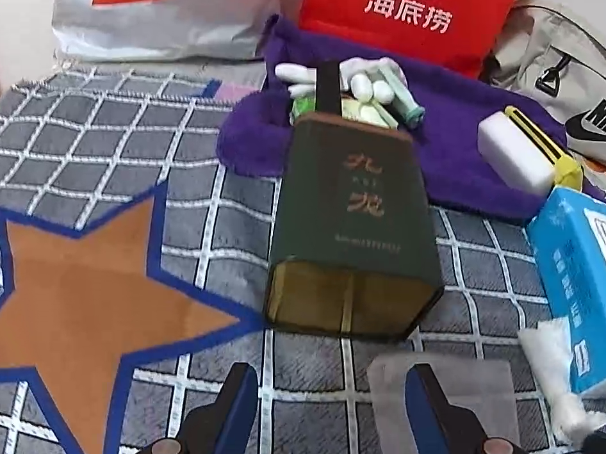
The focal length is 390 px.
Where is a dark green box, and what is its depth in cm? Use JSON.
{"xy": [351, 227], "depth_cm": 17.7}
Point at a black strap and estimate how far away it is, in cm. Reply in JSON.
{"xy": [328, 91], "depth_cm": 30.4}
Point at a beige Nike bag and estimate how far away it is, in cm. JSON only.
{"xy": [587, 98], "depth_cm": 39.9}
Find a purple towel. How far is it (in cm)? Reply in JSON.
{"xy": [466, 148], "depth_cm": 36.2}
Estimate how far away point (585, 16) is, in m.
0.420
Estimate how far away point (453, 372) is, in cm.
21.6
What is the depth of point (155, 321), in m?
0.191
